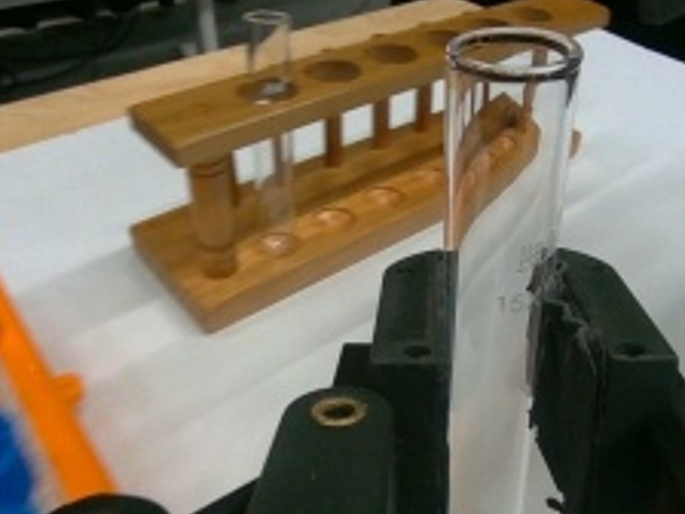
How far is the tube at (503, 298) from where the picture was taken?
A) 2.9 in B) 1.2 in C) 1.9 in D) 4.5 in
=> A) 2.9 in
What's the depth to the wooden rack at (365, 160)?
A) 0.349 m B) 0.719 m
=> A) 0.349 m
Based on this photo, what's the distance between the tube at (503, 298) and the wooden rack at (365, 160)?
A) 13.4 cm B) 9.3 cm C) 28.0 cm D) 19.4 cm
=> C) 28.0 cm
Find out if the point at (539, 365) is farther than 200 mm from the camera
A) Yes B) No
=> B) No
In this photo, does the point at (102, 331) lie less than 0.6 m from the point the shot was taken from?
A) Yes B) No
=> A) Yes
